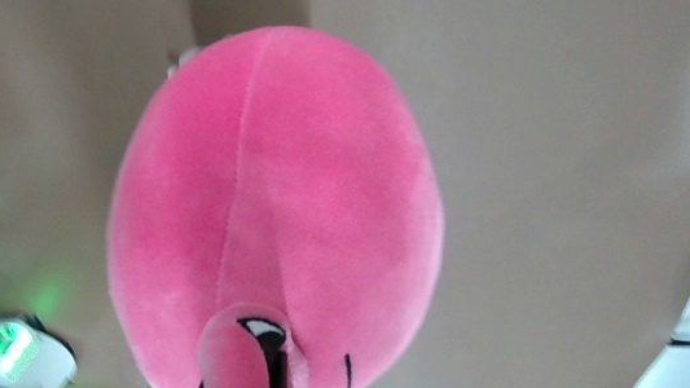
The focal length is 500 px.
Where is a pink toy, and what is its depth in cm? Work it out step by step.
Pixel: (277, 199)
Edge pixels: (123, 327), (437, 188)
Apparent size = sqrt((437 - 123)^2 + (327 - 188)^2) = 343 px
Actual size ≈ 14.5 cm
Depth = focal length * actual size / apparent size = 500 * 14.5 / 343 = 21.1 cm
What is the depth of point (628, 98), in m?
0.520
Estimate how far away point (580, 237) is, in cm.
63.5
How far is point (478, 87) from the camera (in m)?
0.530
